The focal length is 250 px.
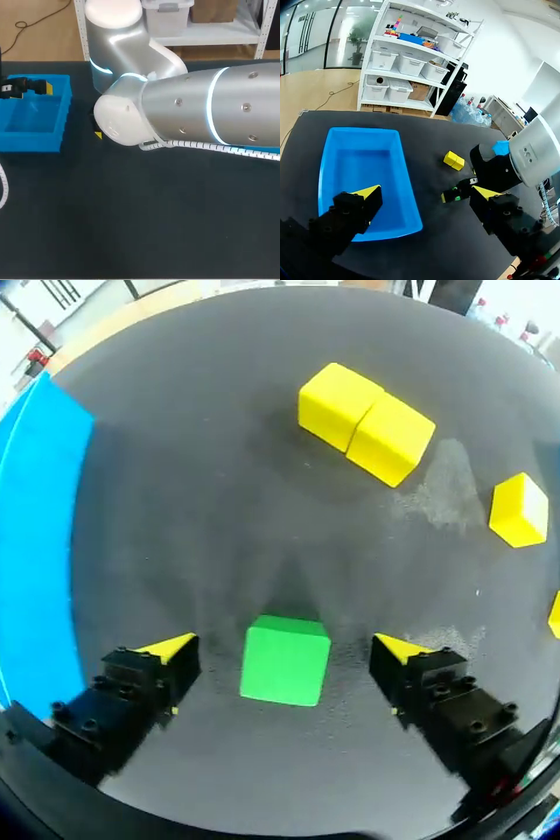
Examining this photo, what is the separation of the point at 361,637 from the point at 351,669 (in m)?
0.02

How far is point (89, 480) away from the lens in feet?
0.42

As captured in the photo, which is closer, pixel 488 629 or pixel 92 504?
pixel 488 629

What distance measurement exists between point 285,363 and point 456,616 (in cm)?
17.9

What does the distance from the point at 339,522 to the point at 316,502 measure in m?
0.01

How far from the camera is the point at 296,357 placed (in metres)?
0.12

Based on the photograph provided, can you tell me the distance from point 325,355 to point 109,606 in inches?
8.17

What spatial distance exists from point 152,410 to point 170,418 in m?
0.02

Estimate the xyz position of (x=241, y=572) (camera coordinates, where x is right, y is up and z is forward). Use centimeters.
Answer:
(-1.8, -0.6, 11.3)

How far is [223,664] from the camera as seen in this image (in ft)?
0.36

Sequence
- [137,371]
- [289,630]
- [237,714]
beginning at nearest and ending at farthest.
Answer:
[289,630] < [237,714] < [137,371]

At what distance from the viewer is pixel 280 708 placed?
0.11 metres

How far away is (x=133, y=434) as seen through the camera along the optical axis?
4.99 inches

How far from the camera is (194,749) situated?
109 millimetres

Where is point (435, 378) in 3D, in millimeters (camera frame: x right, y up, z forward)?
(105, 126, 110)

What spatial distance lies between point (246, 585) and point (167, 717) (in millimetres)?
68

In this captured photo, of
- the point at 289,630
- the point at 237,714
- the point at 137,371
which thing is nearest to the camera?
the point at 289,630

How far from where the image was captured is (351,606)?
10.7 centimetres

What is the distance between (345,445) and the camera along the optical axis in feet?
0.34

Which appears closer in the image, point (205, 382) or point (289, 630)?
point (289, 630)

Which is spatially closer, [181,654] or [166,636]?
[181,654]

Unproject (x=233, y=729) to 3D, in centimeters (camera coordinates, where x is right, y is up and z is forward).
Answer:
(-2.7, -9.1, 10.8)

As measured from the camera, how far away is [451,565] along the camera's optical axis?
4.06 inches
